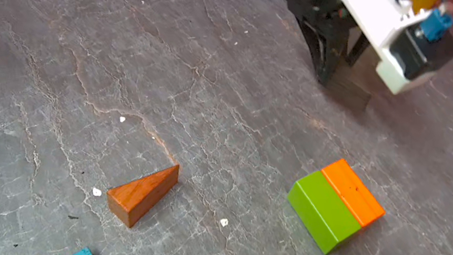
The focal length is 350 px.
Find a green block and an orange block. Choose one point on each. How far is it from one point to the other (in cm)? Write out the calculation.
Green block: at (323, 212), depth ≈ 30.7 cm
Orange block: at (365, 207), depth ≈ 31.6 cm
Offset across the image ≈ 4.0 cm
Depth offset = 31.6 − 30.7 = 0.9 cm
Total distance = √(offset across the image² + depth offset²) = √(4.0² + 0.9²) = 4.1 cm
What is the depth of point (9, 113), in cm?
34.5
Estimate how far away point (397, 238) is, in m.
0.339
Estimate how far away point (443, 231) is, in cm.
35.2
